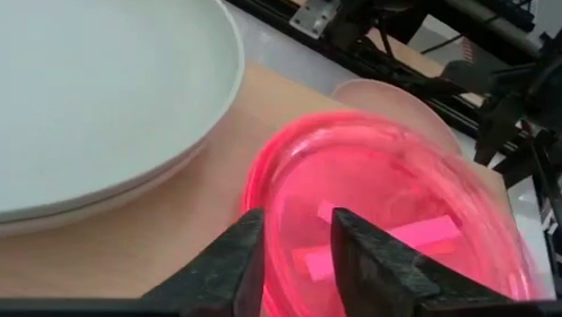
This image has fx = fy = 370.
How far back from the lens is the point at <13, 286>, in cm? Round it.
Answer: approximately 12 centimeters
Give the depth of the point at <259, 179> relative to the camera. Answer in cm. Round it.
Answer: approximately 17 centimeters
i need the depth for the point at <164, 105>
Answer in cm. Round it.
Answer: approximately 18 centimeters
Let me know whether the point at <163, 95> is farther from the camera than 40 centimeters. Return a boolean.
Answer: false
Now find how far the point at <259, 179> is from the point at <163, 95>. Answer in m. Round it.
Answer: approximately 0.07 meters
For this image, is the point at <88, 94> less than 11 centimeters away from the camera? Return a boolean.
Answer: false
